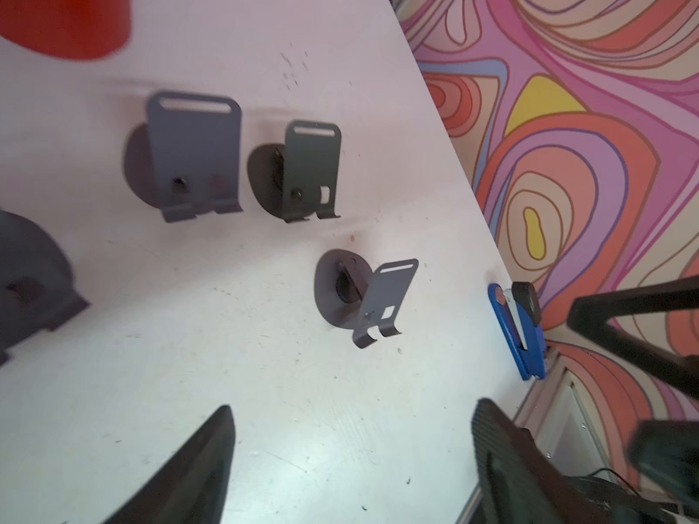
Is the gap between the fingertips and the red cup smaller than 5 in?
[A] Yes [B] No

B

